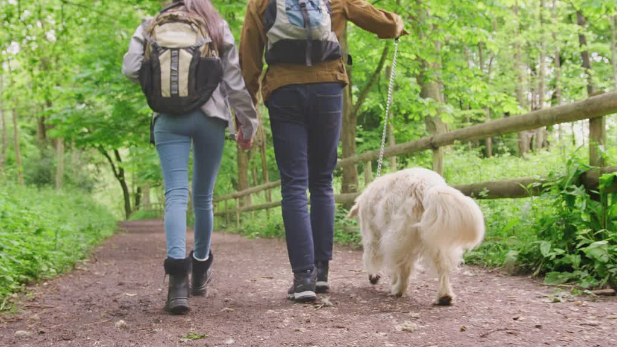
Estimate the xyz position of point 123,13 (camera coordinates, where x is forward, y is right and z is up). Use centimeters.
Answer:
(1106, -422, 365)

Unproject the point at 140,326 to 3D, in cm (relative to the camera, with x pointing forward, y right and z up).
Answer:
(272, -93, -84)

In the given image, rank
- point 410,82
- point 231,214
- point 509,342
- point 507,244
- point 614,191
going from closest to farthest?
point 509,342, point 614,191, point 507,244, point 410,82, point 231,214

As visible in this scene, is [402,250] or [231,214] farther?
[231,214]

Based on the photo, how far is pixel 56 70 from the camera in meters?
13.6

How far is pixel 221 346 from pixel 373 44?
714 centimetres

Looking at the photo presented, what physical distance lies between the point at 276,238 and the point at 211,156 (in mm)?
5895

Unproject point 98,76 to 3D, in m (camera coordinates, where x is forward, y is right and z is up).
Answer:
(11.53, -4.97, 2.29)

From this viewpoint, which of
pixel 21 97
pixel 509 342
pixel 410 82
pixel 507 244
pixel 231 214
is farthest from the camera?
pixel 21 97

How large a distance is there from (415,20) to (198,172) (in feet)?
19.9

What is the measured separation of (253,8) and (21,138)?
95.9ft

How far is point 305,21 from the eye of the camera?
9.87 feet

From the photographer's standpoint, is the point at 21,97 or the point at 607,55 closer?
the point at 21,97

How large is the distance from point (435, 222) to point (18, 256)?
3.41 meters

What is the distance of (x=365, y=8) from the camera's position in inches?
132

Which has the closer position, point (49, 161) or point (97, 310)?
point (97, 310)

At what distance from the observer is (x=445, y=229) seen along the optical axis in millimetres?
2753

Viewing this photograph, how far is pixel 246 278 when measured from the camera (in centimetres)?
443

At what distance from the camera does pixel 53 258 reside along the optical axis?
4695 millimetres

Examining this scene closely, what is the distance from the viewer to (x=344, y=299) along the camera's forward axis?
10.6 ft

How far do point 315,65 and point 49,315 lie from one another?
2.28m

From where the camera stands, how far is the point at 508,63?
21.9m

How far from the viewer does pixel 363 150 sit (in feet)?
63.0
